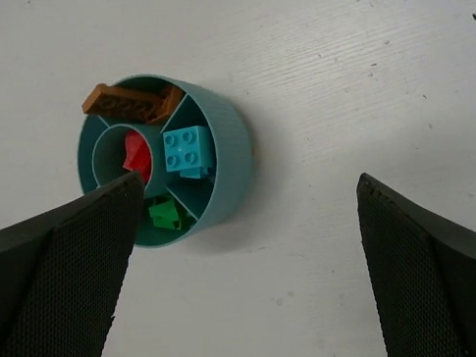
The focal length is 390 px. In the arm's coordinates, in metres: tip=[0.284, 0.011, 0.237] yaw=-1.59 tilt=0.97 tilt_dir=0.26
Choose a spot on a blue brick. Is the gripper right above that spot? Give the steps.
Blue brick: pixel (189, 148)
Where the gripper would land: (349, 162)
Offset right in the image ≈ -0.102 m
Offset up in the image ≈ 0.012 m
Image right, in the arm's axes = (cos(yaw), sin(yaw)) = (cos(-1.59), sin(-1.59)) = (-0.019, -1.000)
Image up, in the arm's axes = (-sin(yaw), cos(yaw)) = (1.000, -0.019)
Move = offset right × image right + offset up × image up = -0.102 × (-0.019, -1.000) + 0.012 × (1.000, -0.019) = (0.014, 0.102) m
Target = tip + move = (0.284, 0.011) + (0.014, 0.102) = (0.298, 0.113) m
Distance to move = √(0.014² + 0.102²) = 0.103 m
Lined up (within 0.02 m)? 0.103 ≥ 0.02, so no
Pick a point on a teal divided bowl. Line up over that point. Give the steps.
Teal divided bowl: pixel (211, 199)
Where the gripper would land: (349, 162)
Offset right in the image ≈ -0.091 m
Offset up in the image ≈ -0.029 m
Image right, in the arm's axes = (cos(yaw), sin(yaw)) = (cos(-1.59), sin(-1.59)) = (-0.019, -1.000)
Image up, in the arm's axes = (-sin(yaw), cos(yaw)) = (1.000, -0.019)
Move = offset right × image right + offset up × image up = -0.091 × (-0.019, -1.000) + (-0.029) × (1.000, -0.019) = (-0.027, 0.092) m
Target = tip + move = (0.284, 0.011) + (-0.027, 0.092) = (0.257, 0.103) m
Distance to move = √((-0.027)² + 0.092²) = 0.096 m
Lined up to begin with (within 0.02 m)? 0.096 ≥ 0.02, so no
